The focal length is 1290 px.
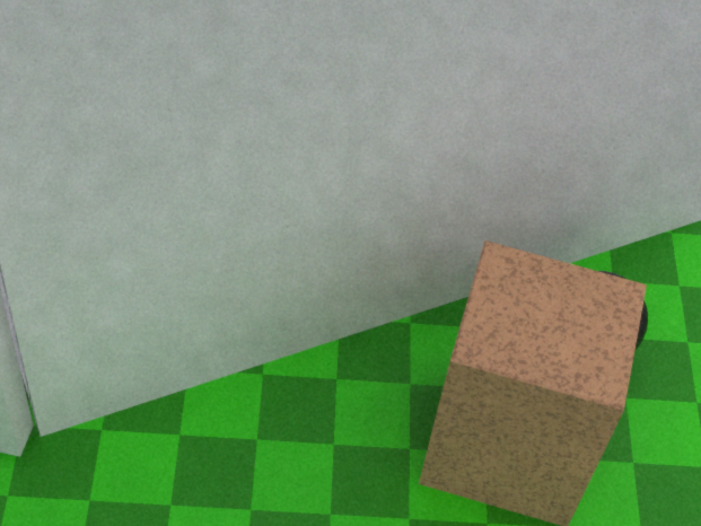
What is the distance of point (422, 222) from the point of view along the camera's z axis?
501mm

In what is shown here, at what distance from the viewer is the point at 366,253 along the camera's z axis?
1.645ft

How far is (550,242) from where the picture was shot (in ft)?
1.82

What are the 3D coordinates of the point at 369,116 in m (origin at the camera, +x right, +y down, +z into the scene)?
(0.007, -0.050, 0.436)

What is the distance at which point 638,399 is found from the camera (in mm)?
537

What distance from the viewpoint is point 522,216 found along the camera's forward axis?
1.734 ft

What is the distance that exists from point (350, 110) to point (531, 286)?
0.09 metres

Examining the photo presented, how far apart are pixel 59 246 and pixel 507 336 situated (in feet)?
0.50

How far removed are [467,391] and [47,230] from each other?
0.494 feet

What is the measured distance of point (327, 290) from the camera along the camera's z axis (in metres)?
0.51

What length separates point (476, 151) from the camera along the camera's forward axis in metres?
0.48

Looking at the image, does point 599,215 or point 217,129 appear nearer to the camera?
point 217,129

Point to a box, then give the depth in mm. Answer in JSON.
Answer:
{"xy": [533, 383], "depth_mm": 430}

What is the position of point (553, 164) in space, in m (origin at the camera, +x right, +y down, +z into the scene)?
(0.081, -0.039, 0.508)

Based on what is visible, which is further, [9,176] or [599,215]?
[599,215]

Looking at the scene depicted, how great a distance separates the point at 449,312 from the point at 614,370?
0.430 ft

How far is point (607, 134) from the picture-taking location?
0.51 metres
